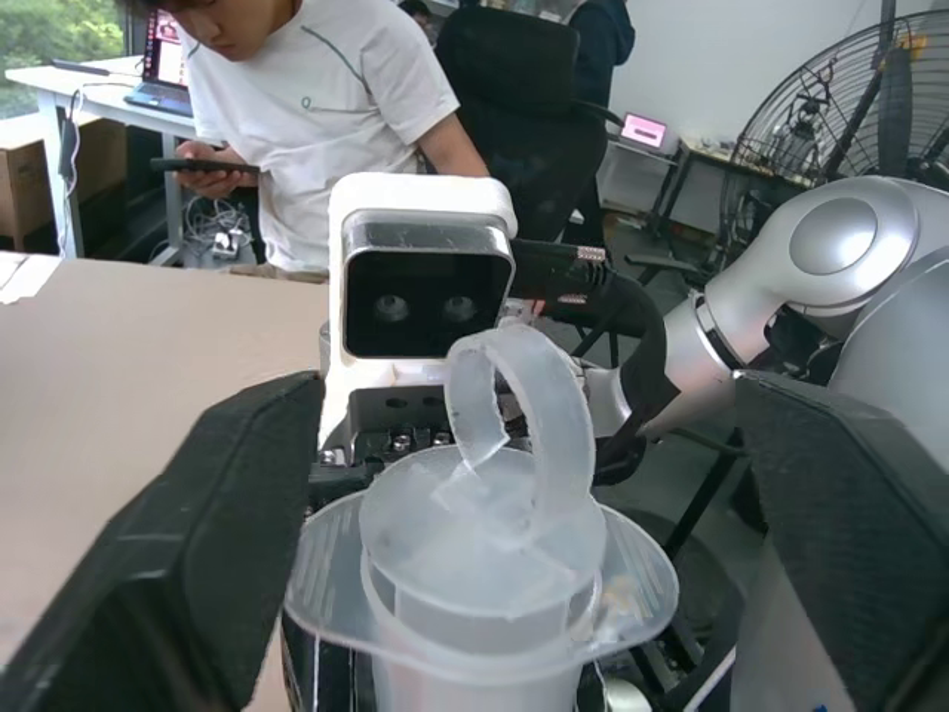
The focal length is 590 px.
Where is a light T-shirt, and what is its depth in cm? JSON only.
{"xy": [344, 88], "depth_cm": 93.6}
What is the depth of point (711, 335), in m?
0.31
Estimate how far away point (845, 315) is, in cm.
26.1
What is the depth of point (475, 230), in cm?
14.9
